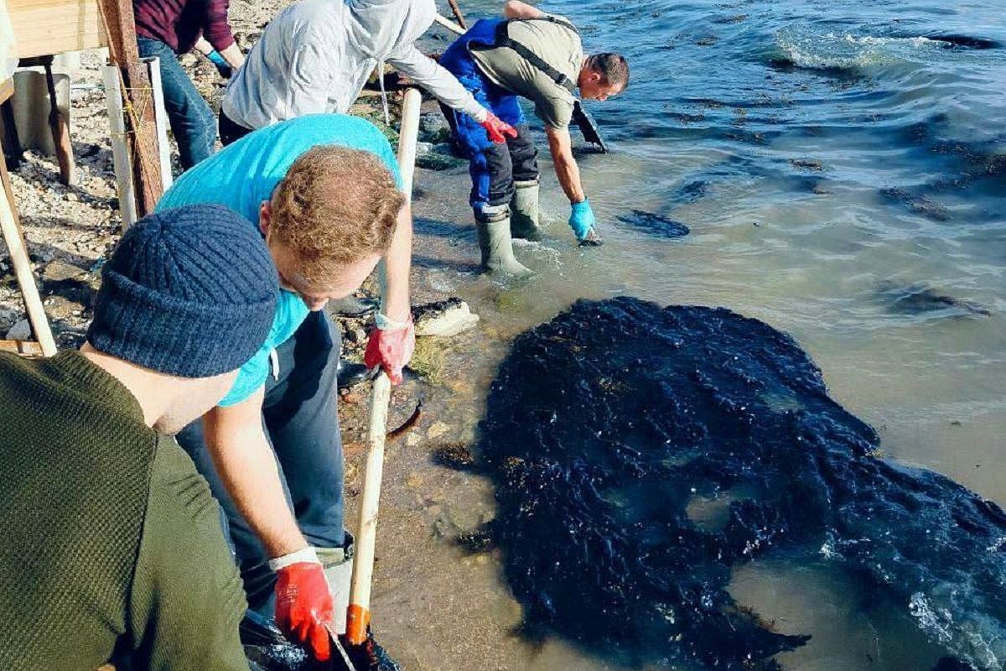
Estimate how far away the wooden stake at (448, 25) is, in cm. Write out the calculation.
Endpoints: (434, 16), (465, 33)
Physical size ≈ 35.5 cm
Apparent size = √((465 - 434)² + (33 - 16)²) = 35 px
Focal length ≈ 870 px
Distance = focal length × physical size / apparent size = 870 × 35.5 / 35 = 882.4 cm
